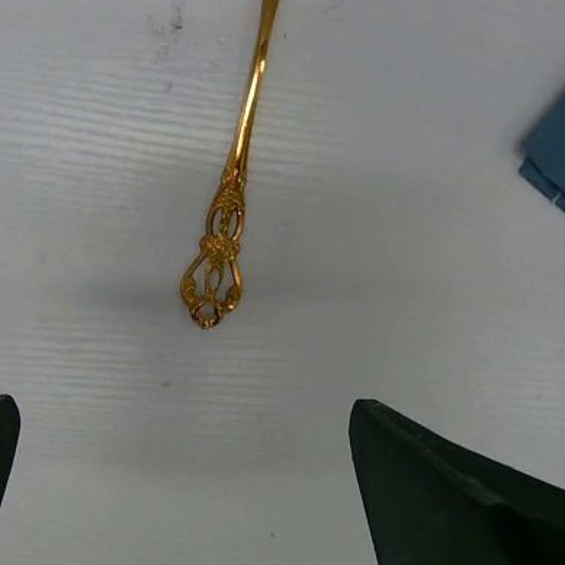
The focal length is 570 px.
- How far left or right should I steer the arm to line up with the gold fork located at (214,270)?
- 0.9 cm to the right.
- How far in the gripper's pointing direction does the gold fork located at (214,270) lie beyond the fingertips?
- Around 9.4 cm.
